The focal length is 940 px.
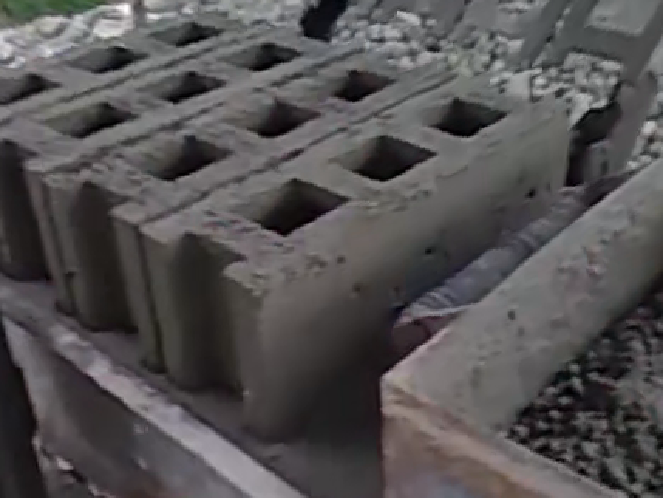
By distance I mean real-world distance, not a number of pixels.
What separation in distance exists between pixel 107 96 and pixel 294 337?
41.1 cm

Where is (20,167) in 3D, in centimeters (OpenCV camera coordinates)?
(-25.7, -6.7, 78.3)

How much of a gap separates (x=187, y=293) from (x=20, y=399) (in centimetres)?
28.9

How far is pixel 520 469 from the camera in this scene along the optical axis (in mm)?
479

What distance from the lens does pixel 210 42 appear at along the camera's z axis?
1.069 m

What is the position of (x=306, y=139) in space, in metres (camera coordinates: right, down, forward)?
(-0.022, -0.097, 0.833)

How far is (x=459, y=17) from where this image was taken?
1.230m

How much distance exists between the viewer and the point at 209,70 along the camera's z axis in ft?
3.339

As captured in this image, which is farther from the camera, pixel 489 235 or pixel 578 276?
pixel 489 235

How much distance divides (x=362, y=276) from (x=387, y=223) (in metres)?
0.045

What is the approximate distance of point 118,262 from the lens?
818mm

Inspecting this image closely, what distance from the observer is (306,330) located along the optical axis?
2.277ft

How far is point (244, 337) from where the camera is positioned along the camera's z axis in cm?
65.7

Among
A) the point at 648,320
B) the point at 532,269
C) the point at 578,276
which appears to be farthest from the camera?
the point at 648,320

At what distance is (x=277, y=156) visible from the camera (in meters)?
0.792

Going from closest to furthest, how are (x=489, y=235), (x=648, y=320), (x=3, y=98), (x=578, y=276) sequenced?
(x=578, y=276) → (x=648, y=320) → (x=489, y=235) → (x=3, y=98)

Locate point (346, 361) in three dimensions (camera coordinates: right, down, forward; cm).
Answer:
(1.2, 8.7, 72.8)

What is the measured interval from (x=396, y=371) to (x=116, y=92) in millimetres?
538

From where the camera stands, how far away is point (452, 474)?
1.719 feet

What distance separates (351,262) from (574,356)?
19.7cm

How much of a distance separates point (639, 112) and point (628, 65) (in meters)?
0.053

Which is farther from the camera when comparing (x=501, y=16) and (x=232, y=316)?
(x=501, y=16)
